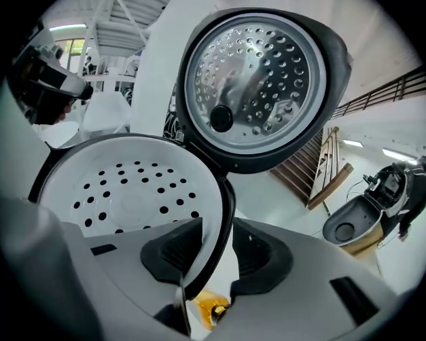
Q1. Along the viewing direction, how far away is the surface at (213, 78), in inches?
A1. Depth: 5.5 inches.

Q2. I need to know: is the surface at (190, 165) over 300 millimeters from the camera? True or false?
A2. False

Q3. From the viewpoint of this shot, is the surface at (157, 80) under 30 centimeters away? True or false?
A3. False

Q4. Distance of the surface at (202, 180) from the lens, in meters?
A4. About 0.153 meters.

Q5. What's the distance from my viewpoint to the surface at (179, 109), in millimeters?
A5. It's 194 millimeters away.

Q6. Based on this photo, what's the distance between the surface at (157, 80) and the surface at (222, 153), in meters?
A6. Estimated: 0.807 meters.

